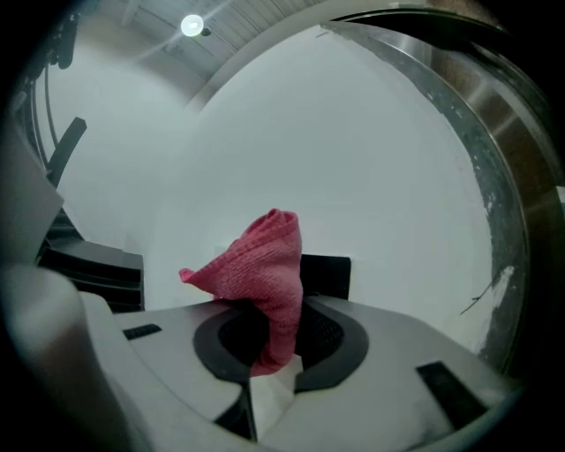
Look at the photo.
distance from camera to pixel (x=227, y=212)?

16.7 cm.

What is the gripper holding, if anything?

The gripper is holding a bunched pinkish-red cloth.

closest to cam between pixel (x=252, y=152) and the cloth at (x=260, y=274)?

The cloth at (x=260, y=274).

what's the real distance the cloth at (x=260, y=274) to pixel (x=297, y=152)

11.5 cm.

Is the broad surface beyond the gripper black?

No, it is white.

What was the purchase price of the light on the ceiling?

The price of the light cannot be determined from the photo.

what is distance of pixel (x=297, y=152) to the camera

12.4 cm.

